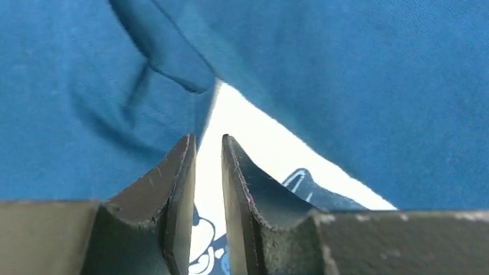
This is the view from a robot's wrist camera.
Which side would I find the navy fabric at (x=85, y=7) on relative to my fingers, left or right? Use a full sentence. To center on the navy fabric at (x=85, y=7), the arm must translate left.
how far in front of the tool tip is the navy fabric at (x=85, y=7), along the approach
Use millimetres. Use a full sentence. Projected onto the approach axis, the distance from the fingertips to the navy fabric at (x=85, y=7) comes to 72 millimetres.
